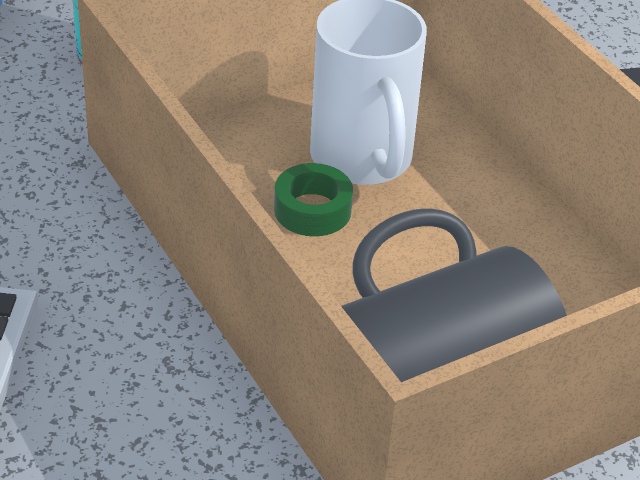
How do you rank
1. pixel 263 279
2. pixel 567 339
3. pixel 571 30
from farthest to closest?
pixel 571 30
pixel 263 279
pixel 567 339

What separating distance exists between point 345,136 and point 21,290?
0.231 m

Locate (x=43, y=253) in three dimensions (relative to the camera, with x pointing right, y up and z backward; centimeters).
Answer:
(-17.3, -0.8, -92.2)

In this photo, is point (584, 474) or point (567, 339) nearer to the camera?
point (567, 339)

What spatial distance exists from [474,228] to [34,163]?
29.5 cm

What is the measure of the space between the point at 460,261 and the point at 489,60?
0.222 metres

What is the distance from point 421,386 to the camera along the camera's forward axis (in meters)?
0.694

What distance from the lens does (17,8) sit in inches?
44.05

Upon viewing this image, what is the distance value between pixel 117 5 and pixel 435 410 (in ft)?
1.217

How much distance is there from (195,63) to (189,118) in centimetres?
17.0

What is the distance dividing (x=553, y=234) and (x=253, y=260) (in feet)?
0.807

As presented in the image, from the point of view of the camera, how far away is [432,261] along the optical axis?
3.048 ft

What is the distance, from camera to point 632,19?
114.7 cm

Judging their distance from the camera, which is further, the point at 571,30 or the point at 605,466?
the point at 571,30

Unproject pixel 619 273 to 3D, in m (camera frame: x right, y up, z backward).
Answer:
(0.188, -0.021, -0.929)

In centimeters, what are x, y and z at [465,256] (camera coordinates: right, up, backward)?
(8.1, -0.9, -82.4)

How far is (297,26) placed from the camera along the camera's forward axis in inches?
40.29

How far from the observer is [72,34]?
3.600 ft

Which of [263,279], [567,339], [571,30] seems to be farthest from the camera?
[571,30]

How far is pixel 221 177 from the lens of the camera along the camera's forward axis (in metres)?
0.799

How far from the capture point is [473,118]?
1.039m

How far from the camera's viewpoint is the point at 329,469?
78.9 centimetres
